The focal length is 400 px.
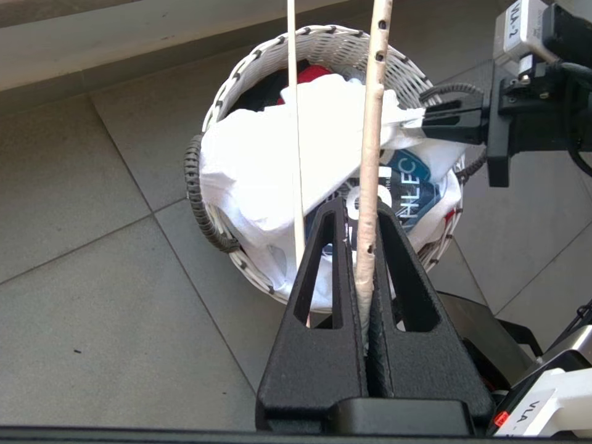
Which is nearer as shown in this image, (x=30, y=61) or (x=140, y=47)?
(x=30, y=61)

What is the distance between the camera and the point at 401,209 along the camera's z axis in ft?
1.455

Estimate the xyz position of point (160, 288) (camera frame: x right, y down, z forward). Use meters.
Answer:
(-0.237, 0.117, 0.712)

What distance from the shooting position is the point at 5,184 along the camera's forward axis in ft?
2.118

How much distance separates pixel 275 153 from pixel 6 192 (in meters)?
0.496

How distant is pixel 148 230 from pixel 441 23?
957 mm

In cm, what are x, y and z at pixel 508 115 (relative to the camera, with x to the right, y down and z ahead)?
(17.3, -8.7, 31.7)

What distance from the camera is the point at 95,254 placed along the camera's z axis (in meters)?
0.682

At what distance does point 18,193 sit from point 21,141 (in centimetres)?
8.5

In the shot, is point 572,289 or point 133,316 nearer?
point 133,316

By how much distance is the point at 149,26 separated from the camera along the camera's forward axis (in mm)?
635

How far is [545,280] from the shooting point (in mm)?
1100

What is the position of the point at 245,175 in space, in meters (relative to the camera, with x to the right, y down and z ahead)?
(-0.049, -0.045, 0.395)

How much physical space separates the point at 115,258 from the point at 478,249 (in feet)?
2.774

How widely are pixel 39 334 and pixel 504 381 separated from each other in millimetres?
757

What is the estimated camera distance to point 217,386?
72.5cm

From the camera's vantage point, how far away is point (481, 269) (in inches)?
39.84

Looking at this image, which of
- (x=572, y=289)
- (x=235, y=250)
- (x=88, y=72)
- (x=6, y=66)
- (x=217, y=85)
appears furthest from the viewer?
(x=572, y=289)

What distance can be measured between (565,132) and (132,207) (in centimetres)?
64.9

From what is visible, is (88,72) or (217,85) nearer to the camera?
(88,72)

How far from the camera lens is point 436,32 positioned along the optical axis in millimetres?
1089

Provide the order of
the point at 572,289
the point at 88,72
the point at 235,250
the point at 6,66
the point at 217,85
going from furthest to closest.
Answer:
the point at 572,289 → the point at 217,85 → the point at 88,72 → the point at 6,66 → the point at 235,250

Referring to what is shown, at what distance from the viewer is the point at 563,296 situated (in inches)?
44.02
